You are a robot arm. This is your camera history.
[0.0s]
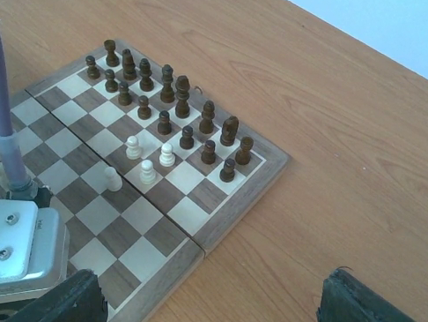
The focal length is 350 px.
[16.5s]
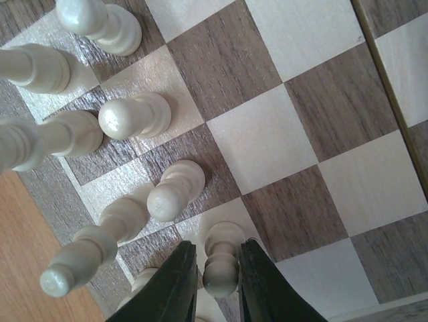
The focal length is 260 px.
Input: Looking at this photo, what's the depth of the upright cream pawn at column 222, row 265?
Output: 3.2 in.
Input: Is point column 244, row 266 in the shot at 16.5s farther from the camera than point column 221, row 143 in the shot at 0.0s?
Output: No.
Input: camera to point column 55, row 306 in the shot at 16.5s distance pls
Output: 6.2 in.
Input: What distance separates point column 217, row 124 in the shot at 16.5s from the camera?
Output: 3.7 in.
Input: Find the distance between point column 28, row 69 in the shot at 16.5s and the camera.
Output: 3.3 in.
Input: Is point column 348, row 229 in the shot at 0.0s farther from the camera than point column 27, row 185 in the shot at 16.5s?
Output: Yes.
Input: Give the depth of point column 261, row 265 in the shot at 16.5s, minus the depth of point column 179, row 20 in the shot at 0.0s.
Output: -18.6 in.
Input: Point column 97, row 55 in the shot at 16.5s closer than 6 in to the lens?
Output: Yes.
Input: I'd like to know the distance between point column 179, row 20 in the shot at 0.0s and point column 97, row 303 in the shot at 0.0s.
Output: 20.6 in.
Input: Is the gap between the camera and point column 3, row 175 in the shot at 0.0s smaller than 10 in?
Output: No.
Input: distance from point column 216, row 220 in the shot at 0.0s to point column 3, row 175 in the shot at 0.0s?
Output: 8.5 in.
